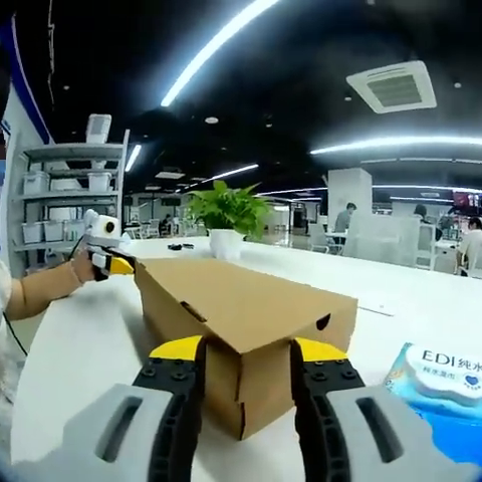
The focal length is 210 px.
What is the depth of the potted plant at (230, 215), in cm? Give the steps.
Actual size ≈ 25.2 cm
Opposite edges: (208, 229), (260, 198)
Size in pixels = √((260 − 208)² + (229 − 198)²) = 61 px
Distance = focal length × actual size / size in pixels = 210 × 25.2 / 61 = 86.8 cm
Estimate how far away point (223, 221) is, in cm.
85.1
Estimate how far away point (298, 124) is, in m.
3.015
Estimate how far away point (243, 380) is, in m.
0.101
